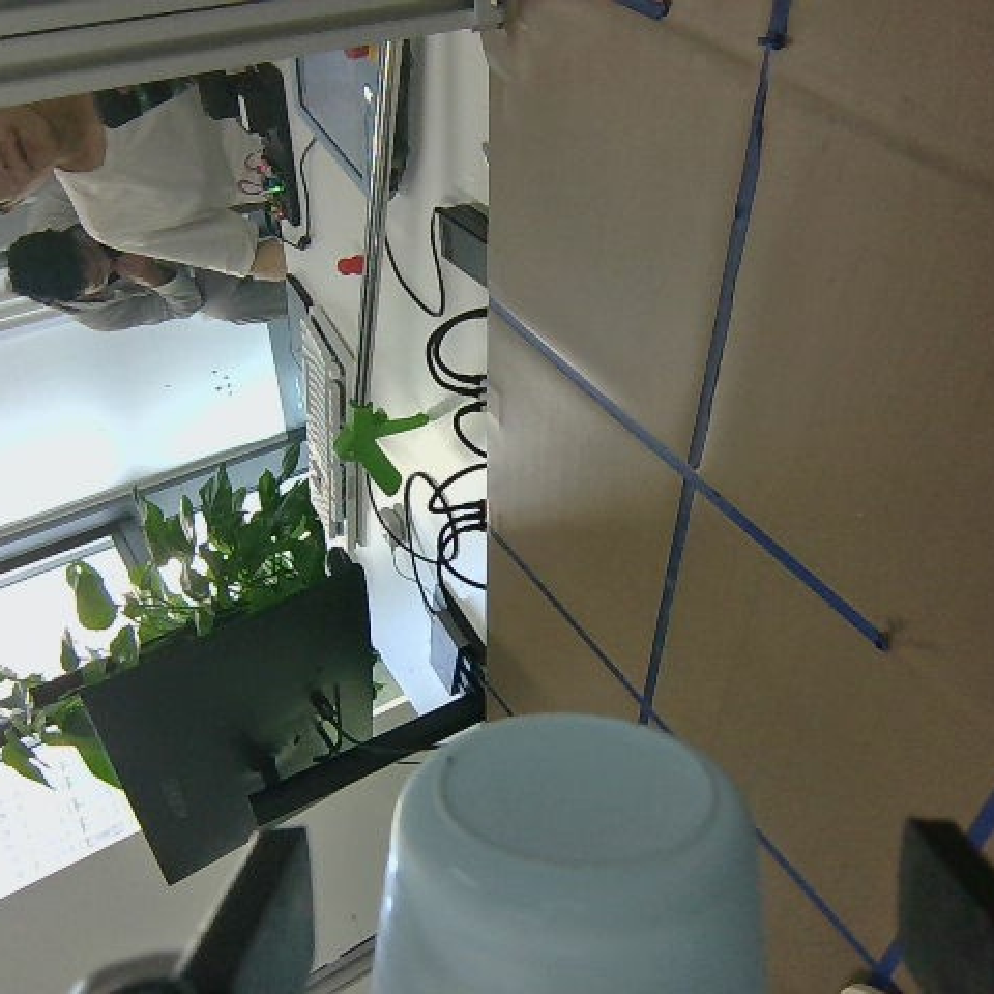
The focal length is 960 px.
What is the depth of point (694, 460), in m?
0.586
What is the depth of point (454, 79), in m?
0.802
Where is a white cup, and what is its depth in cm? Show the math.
Location: (576, 854)
Opposite edges: (390, 854), (756, 854)
Size in the image = 756 − 390 = 366 px
True size ≈ 5.8 cm
Depth = focal length × true size ÷ size in the image = 960 × 5.8 ÷ 366 = 15.2 cm
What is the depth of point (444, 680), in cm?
134.7
